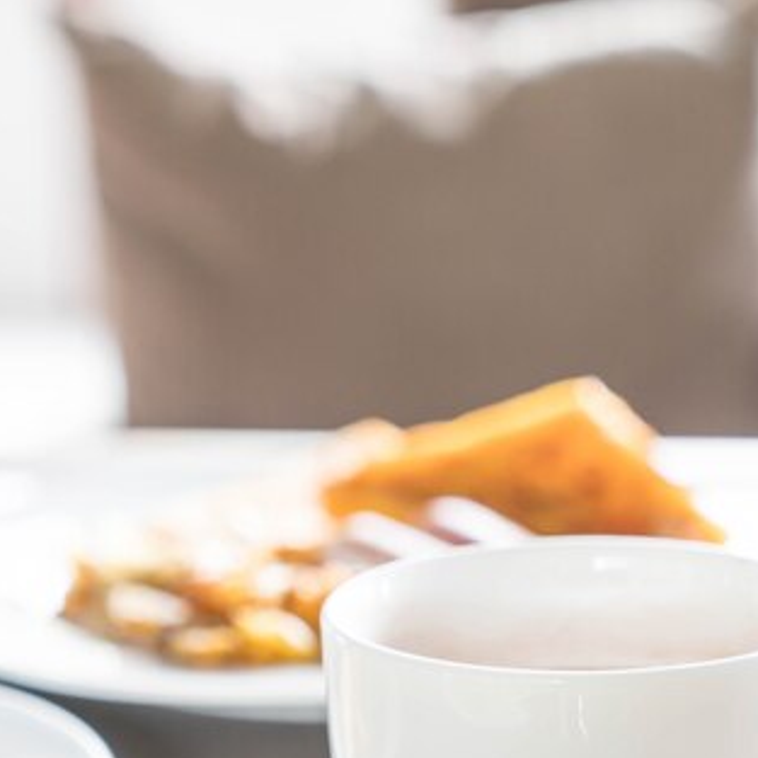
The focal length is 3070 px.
From the camera, how far is the toast slice? [centimetres] -> 88.1 centimetres
depth check: the spot at (543, 616) beyond the spot at (475, 485)? -> no
Estimate the distance between the camera and the spot at (238, 587). [centimetres] -> 79.5 centimetres
Camera-to-spot at (621, 478) range? [centimetres] -> 85.8 centimetres
How far do you reckon the toast slice at (526, 466) is from the spot at (621, 478)? [centimetres] -> 3.5 centimetres
